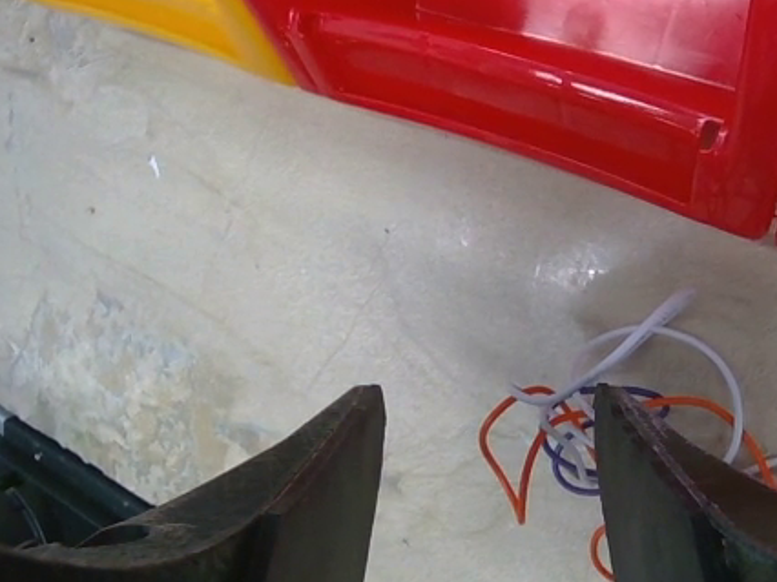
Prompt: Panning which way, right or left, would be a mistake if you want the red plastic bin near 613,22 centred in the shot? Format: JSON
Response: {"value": "left"}

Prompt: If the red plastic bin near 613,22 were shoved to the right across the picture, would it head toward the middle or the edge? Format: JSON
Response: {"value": "the edge"}

